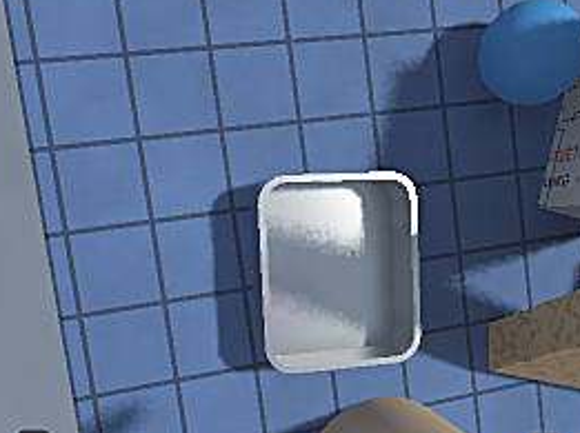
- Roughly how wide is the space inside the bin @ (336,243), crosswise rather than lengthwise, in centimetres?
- About 6.0 cm.
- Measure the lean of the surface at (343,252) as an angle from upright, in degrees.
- About 90 degrees.
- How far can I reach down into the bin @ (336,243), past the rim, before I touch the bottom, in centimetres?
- About 2.0 cm.
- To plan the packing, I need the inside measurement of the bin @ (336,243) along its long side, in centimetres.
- About 7.3 cm.
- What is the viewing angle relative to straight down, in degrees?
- About 12 degrees.
